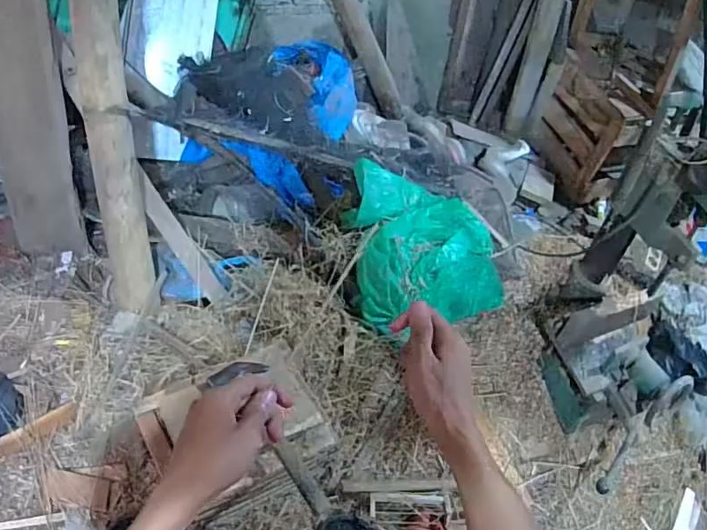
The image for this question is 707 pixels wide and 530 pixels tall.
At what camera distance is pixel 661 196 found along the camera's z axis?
79.5cm

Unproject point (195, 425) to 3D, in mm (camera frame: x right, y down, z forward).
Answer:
(-114, 119, 377)

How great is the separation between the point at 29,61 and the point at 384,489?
1.02 meters

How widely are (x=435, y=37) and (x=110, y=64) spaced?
110.2cm

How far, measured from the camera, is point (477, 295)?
109.7 cm

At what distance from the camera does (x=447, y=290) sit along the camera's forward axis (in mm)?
1071

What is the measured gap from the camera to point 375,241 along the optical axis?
1.05 meters

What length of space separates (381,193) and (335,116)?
323mm

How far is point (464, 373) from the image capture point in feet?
1.52

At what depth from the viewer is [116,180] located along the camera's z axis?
870 mm

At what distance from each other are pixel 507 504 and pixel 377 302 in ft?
2.11

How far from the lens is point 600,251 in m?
1.00

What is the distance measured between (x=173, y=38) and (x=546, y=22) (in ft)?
3.44

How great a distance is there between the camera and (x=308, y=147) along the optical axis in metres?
1.11

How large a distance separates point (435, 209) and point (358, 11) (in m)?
0.65

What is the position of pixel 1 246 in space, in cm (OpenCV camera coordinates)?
(-83.0, -5.0, 110.3)

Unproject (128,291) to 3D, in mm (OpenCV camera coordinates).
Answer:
(-420, 50, 960)

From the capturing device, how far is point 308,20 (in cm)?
145.3
